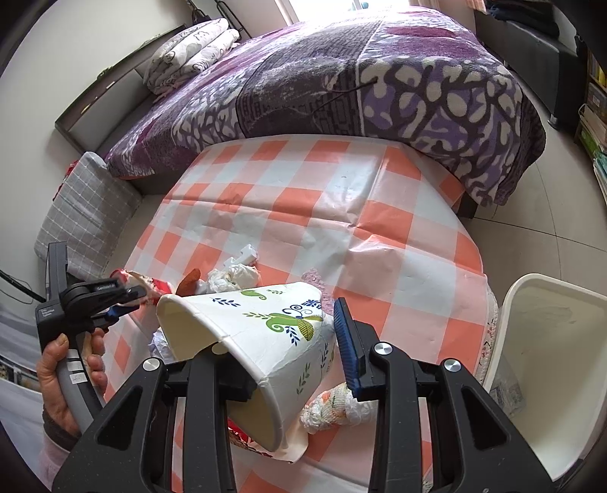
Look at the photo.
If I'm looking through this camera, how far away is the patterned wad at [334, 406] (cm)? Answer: 15
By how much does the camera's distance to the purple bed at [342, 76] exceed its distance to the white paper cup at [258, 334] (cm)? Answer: 21
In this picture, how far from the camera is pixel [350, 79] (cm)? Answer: 29
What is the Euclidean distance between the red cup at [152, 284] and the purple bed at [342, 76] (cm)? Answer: 42
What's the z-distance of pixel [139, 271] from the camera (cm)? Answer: 37
